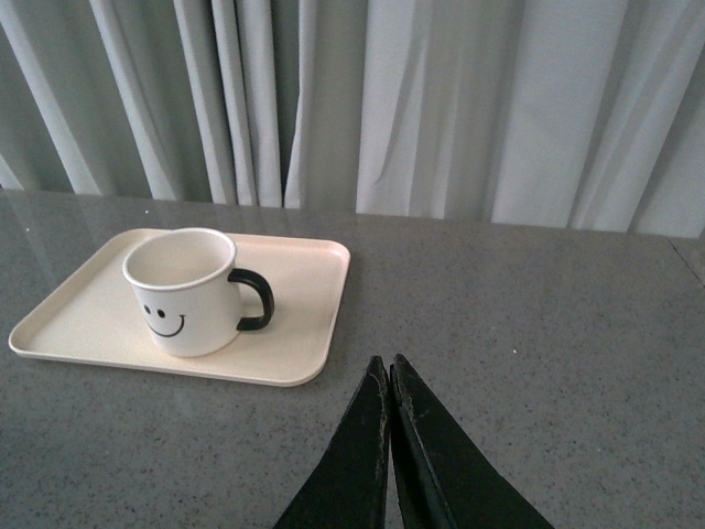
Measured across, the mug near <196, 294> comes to 89 mm.
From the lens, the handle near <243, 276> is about 380 mm away.
